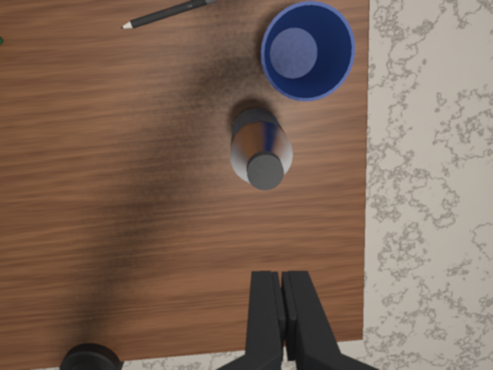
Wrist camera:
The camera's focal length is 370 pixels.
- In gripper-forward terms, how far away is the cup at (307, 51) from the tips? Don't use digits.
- Thirty-seven centimetres
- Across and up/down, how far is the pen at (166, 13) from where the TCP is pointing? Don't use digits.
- Left: nine centimetres; up: ten centimetres
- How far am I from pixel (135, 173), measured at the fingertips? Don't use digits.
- Forty-one centimetres
